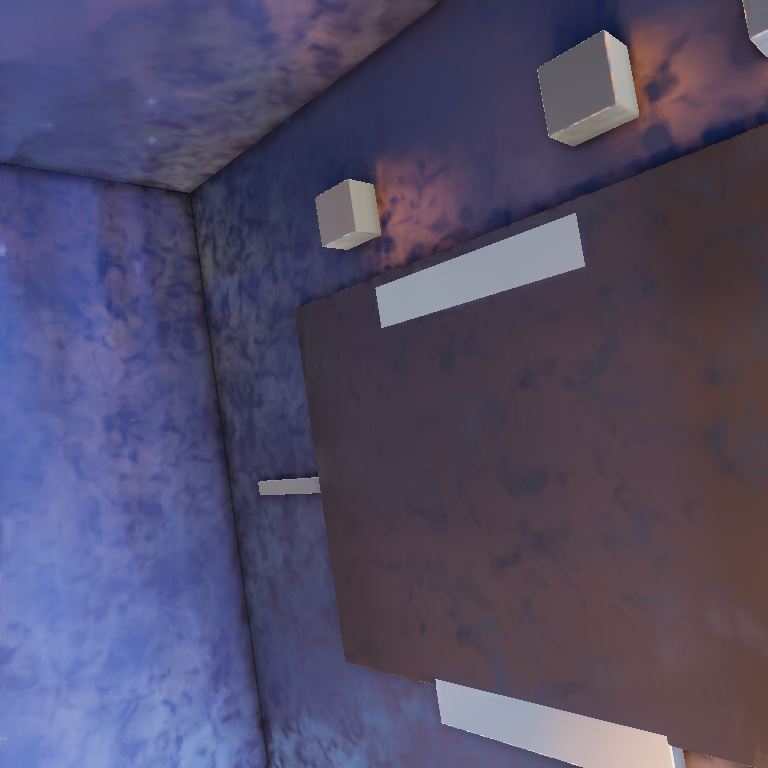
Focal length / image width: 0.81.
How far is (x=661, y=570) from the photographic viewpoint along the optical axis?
1.617ft

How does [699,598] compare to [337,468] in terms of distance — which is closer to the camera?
[699,598]

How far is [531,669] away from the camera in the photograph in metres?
0.585

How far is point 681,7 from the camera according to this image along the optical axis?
1.554 feet

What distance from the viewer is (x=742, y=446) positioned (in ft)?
1.464

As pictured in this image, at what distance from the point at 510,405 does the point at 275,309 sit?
1.346 feet

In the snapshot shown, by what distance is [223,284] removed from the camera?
958 mm

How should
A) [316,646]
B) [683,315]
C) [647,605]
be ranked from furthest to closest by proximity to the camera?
[316,646], [647,605], [683,315]

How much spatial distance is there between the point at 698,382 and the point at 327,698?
0.647 metres

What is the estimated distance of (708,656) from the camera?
0.472 metres

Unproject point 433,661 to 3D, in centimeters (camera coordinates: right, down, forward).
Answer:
(5.3, 29.8, 67.3)

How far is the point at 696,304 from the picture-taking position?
1.514 feet

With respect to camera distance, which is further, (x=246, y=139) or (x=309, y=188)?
(x=246, y=139)

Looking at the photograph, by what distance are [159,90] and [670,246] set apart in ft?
1.895

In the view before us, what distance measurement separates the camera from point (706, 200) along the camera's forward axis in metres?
0.452

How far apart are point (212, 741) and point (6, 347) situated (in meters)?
0.618

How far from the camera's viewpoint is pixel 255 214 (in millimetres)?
886

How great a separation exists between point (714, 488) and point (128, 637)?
751 mm

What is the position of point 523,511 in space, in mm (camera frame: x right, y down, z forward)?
(129, 118, 580)

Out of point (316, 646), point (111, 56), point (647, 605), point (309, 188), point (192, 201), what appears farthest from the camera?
point (192, 201)

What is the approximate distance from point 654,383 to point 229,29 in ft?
1.731

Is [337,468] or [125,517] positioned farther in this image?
[125,517]

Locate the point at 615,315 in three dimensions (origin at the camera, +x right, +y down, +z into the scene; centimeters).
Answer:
(18.7, -5.5, 50.5)
